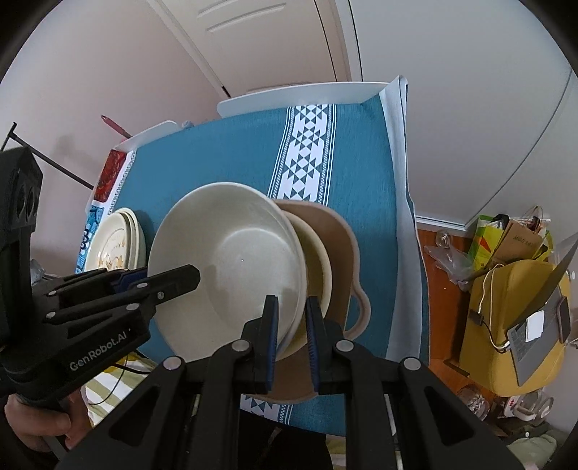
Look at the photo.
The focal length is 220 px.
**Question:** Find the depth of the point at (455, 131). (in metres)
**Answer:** ~0.383 metres

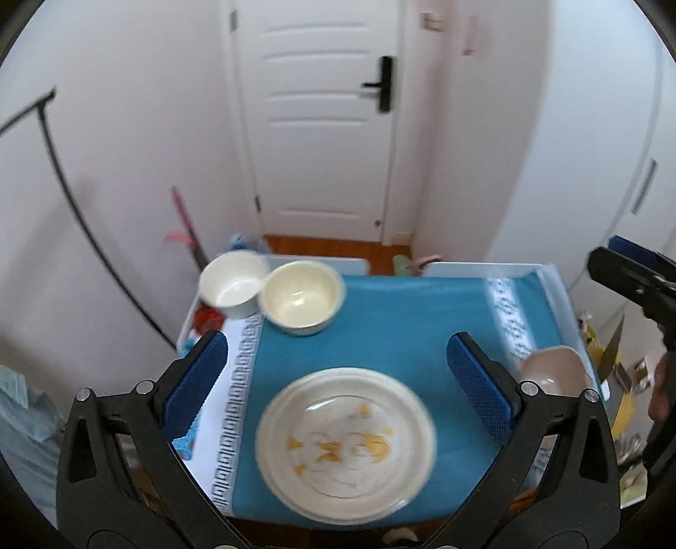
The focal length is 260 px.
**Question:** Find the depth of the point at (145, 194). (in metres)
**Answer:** ~0.631 metres

